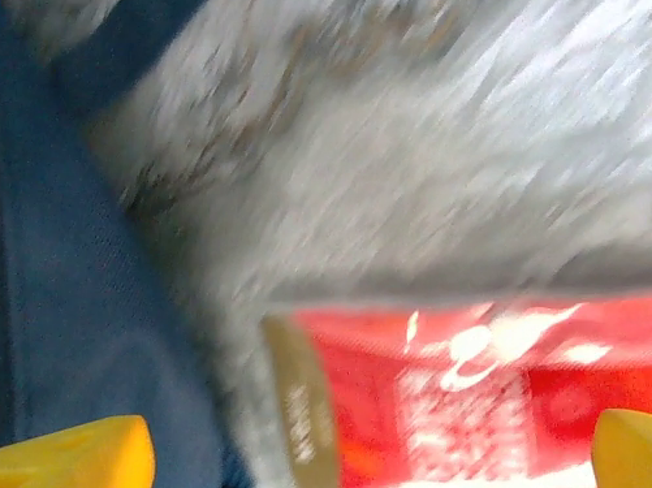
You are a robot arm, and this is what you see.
Operator: Would the centre of the photo get closer to the red book @ [509, 415] if the red book @ [509, 415] were nudged slightly rightward?
Robot: no
Operator: To lose sight of the red book @ [509, 415] as quickly as possible by panning, which way should the camera go, left or right?
Robot: left
